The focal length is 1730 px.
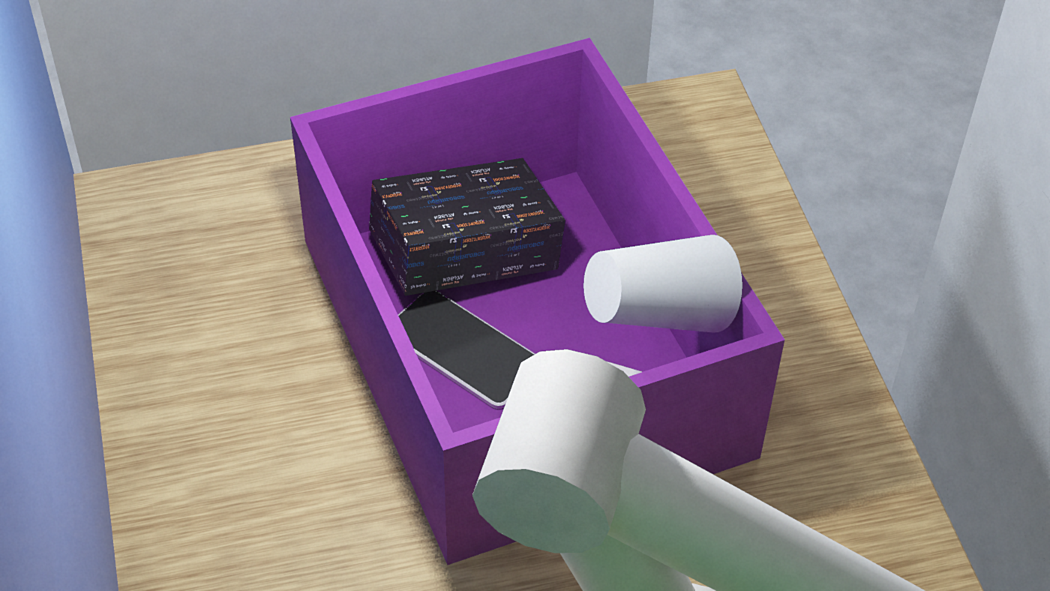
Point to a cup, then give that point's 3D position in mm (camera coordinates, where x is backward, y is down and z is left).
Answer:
(667,285), at (-1422, -8, -117)

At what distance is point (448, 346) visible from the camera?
1618 mm

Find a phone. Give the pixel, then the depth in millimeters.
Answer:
(463, 347), 1617 millimeters

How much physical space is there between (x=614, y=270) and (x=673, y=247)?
0.203 ft

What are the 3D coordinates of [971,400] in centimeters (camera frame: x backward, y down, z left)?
(-220.8, 13.4, -57.0)

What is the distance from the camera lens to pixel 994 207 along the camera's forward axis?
2.045 m

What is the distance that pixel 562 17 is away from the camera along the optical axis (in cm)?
218.7

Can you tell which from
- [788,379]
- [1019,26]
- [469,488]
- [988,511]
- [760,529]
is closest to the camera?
[760,529]

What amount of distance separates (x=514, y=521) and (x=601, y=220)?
0.660 metres

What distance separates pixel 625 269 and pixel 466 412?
9.85 inches

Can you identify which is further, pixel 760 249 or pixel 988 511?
pixel 988 511

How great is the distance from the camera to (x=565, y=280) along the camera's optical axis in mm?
1683

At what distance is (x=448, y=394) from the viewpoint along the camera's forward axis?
1.592m

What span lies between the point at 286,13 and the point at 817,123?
1.351m

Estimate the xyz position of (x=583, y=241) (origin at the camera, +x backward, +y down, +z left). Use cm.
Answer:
(-171.6, -5.3, -5.8)

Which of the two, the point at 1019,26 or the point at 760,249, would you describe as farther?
the point at 1019,26

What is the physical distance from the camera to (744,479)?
1539 millimetres

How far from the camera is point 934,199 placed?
303.1 cm

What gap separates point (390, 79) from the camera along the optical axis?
2195 mm
